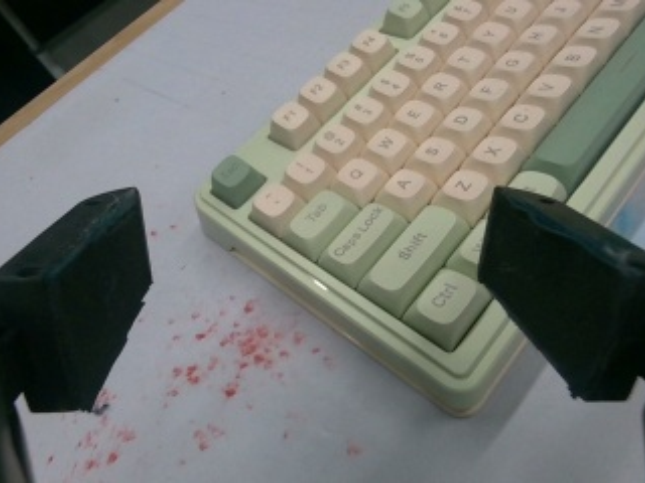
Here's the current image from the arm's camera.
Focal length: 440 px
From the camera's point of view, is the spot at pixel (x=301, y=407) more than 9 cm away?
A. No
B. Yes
B
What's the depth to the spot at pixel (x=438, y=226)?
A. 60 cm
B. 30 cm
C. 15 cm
C
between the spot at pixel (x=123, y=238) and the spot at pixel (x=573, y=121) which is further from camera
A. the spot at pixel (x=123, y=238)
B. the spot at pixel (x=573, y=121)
B
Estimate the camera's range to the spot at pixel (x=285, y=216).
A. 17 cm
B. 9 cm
A
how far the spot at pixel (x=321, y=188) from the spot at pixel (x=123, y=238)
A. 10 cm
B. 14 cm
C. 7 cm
A
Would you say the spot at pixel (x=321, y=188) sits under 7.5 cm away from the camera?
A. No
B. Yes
A
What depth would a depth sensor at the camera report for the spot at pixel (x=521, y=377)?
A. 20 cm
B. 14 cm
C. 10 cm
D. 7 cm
B
